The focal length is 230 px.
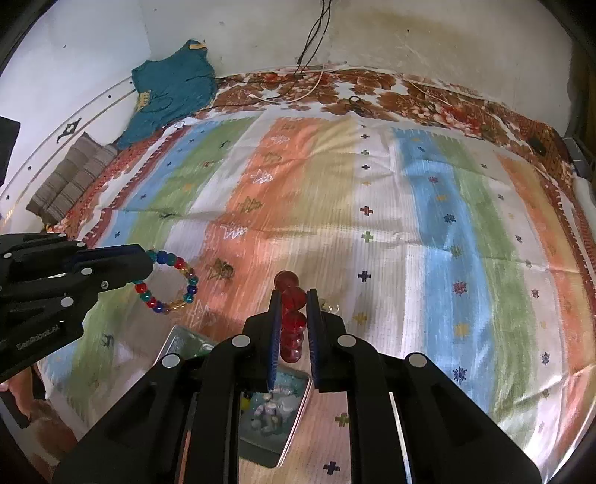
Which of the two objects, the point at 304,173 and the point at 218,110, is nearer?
the point at 304,173

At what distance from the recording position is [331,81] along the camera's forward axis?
68.0 cm

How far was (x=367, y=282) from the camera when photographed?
0.272 meters

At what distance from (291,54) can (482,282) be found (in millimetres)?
995

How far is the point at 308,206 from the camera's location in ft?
1.161

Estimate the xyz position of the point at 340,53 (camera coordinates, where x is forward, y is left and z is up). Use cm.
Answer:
(65.6, -16.6, 74.8)

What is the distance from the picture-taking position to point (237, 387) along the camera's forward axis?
0.062 metres

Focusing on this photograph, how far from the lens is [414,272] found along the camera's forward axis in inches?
10.58

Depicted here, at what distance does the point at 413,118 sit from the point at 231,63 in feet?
2.683

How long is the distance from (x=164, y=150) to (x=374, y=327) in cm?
66.6

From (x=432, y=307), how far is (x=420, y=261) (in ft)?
0.215

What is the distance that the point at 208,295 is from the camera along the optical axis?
10.93 inches

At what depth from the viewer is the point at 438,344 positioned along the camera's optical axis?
0.215 m

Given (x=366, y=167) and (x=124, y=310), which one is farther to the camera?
(x=366, y=167)

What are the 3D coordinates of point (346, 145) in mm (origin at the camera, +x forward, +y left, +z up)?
(452, -103, 211)

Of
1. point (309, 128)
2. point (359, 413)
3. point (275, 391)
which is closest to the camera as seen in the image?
point (359, 413)

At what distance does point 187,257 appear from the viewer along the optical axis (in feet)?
1.024

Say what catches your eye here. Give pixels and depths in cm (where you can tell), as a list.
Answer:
- red bead bracelet (292, 317)
- tray (295, 419): 17.2 cm
